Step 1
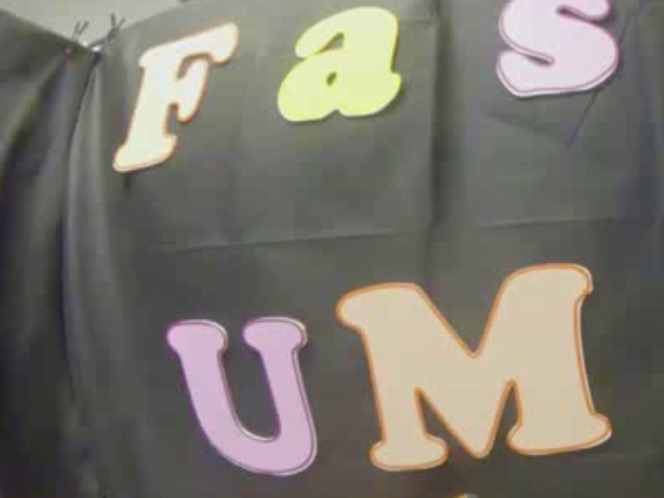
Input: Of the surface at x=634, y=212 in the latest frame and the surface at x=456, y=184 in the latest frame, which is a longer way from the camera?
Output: The surface at x=456, y=184 in the latest frame.
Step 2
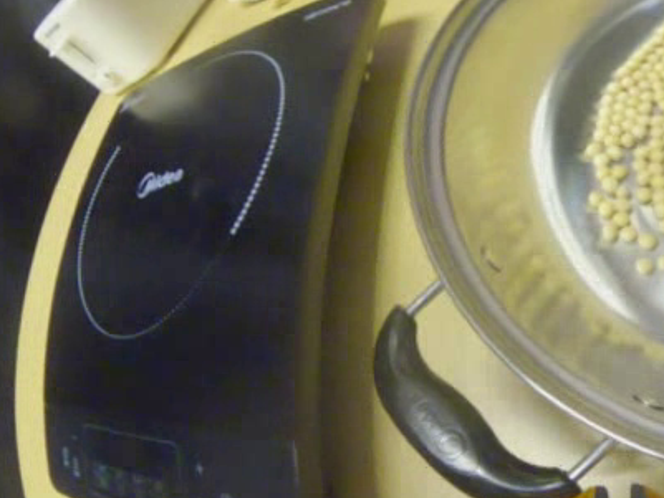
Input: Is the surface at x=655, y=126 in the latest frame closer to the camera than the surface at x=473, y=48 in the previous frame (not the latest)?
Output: Yep.
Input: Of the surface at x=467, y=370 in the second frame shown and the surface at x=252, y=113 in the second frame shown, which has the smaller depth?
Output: The surface at x=467, y=370 in the second frame shown.
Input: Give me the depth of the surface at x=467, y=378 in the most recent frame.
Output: 212 mm.
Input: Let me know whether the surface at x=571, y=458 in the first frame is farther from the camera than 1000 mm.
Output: Nope.
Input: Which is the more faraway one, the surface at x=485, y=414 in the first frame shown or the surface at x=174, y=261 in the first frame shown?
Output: The surface at x=174, y=261 in the first frame shown.
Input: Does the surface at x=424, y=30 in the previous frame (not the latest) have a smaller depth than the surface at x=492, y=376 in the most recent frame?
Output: Nope.
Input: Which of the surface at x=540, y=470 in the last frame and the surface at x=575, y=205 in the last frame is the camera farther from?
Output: The surface at x=575, y=205 in the last frame.
